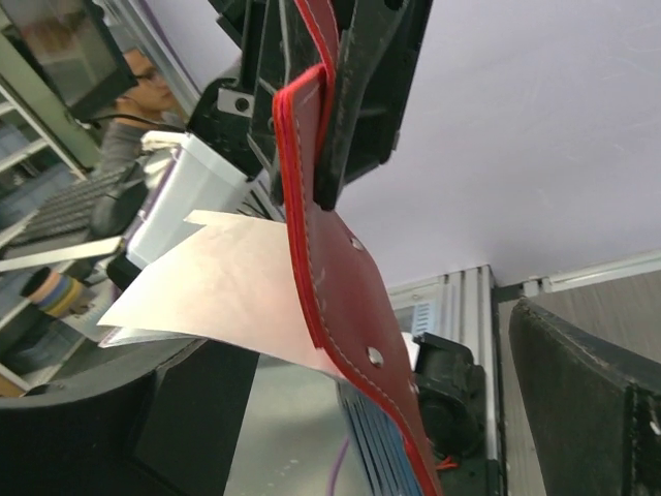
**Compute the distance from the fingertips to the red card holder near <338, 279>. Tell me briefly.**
That's about 2.3cm.

